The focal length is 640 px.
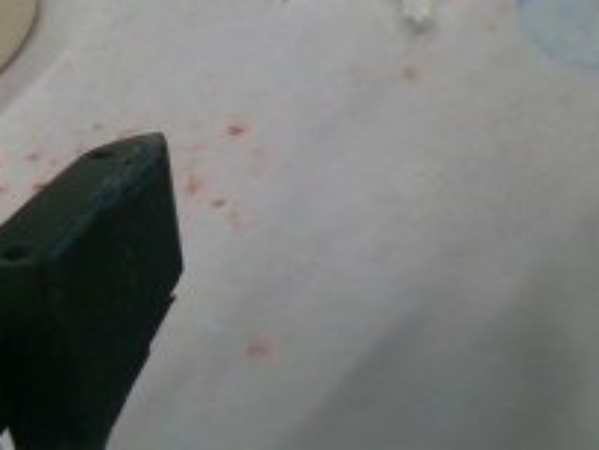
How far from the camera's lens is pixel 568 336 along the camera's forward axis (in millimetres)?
112

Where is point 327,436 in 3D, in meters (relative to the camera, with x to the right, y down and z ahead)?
(0.005, 0.039, 0.118)

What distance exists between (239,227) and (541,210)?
66 mm

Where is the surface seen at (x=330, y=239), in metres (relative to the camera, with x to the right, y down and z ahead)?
(0.007, 0.003, 0.137)

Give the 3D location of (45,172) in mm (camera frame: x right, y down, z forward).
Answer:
(-66, -14, 175)

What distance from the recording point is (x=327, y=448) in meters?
0.117

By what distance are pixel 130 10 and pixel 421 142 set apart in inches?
4.21

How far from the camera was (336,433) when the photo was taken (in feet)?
0.384

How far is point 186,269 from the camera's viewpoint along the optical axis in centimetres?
14.6

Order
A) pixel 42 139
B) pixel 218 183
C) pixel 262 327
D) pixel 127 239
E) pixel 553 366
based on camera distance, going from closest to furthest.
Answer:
pixel 127 239 < pixel 553 366 < pixel 262 327 < pixel 218 183 < pixel 42 139

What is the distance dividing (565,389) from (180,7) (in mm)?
150

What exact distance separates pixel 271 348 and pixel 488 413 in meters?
0.044

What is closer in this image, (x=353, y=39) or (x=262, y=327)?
(x=262, y=327)

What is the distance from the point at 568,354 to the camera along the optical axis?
11.0 centimetres

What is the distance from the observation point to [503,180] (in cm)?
13.1

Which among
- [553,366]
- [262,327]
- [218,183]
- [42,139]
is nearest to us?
[553,366]

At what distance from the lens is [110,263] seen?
0.278ft

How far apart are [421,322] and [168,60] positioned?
0.349ft

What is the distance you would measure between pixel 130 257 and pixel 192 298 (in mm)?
51

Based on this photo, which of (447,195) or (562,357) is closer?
(562,357)

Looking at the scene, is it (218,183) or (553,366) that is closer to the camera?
(553,366)

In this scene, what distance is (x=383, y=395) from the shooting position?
0.118 meters

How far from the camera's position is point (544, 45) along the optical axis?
144mm
